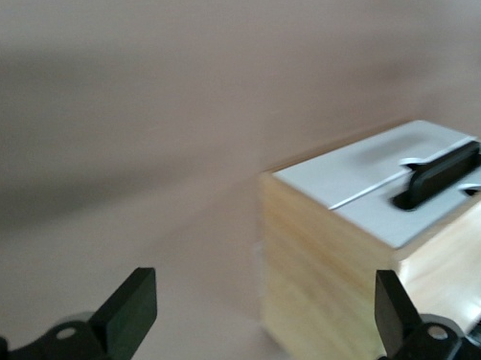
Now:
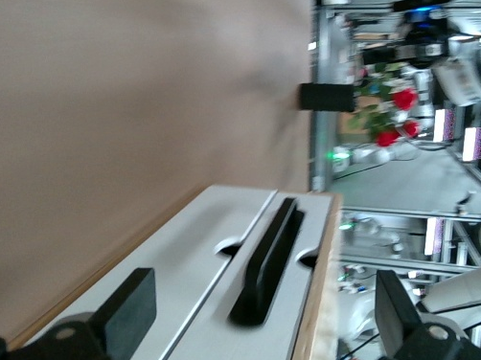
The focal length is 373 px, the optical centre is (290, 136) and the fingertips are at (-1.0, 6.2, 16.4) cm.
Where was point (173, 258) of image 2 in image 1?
[369, 157]
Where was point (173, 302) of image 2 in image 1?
[359, 180]
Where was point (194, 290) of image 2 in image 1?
[376, 178]
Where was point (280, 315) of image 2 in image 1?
[426, 211]
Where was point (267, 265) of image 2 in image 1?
[430, 179]
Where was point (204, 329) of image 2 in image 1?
[373, 199]
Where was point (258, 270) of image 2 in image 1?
[417, 176]
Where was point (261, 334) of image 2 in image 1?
[406, 215]
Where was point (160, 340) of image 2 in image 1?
[344, 195]
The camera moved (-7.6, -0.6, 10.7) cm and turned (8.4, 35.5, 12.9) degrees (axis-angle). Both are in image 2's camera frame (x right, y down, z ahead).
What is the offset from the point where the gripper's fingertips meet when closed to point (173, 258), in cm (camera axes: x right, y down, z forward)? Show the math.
In image 1: (369, 157)
Lens distortion: small
Without the rotation = (369, 157) rotated by (-8.4, -35.5, -12.9) degrees = (139, 226)
Parallax in x = 139 − 173 = -34 px
Pixels from centre = 139 − 290 = -151 px
Depth = (focal length × move right − pixels from centre × move ahead) ÷ parallax = (373 × (-7.6) − (-151) × 10.7) ÷ (-34) = (-2834.8 − (-1615.7)) ÷ (-34) = -1219.1 ÷ (-34) = 35.9 cm
Right of the camera = (x − centre x) × depth ÷ focal length = (173 − 290) × 35.9 ÷ 373 = -11.3 cm
Down from the camera = (y − centre y) × depth ÷ focal length = (258 − 136) × 35.9 ÷ 373 = 11.7 cm
From the fingertips = (right, down, depth) − fingertips = (-11.3, 11.7, 35.9) − (-1.0, 6.2, 16.4) = (-10.3, 5.5, 19.5) cm
Would closing now pinch that exact spot? no
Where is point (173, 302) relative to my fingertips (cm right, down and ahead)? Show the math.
In image 1: (359, 180)
Lens distortion: small
Without the rotation = (359, 180) rotated by (-8.4, -35.5, -12.9) degrees = (133, 254)
Parallax in y = 254 − 302 = -48 px
Pixels from centre = 254 − 136 = 118 px
Depth = (focal length × move down − pixels from centre × move ahead) ÷ parallax = (373 × (-0.6) − 118 × 10.7) ÷ (-48) = (-223.8 − 1262.6) ÷ (-48) = -1486.4 ÷ (-48) = 31.0 cm
Right of the camera = (x − centre x) × depth ÷ focal length = (173 − 290) × 31.0 ÷ 373 = -9.7 cm
Down from the camera = (y − centre y) × depth ÷ focal length = (302 − 136) × 31.0 ÷ 373 = 13.8 cm
From the fingertips = (right, down, depth) − fingertips = (-9.7, 13.8, 31.0) − (-1.0, 6.2, 16.4) = (-8.7, 7.6, 14.6) cm
Would closing now pinch that exact spot? no
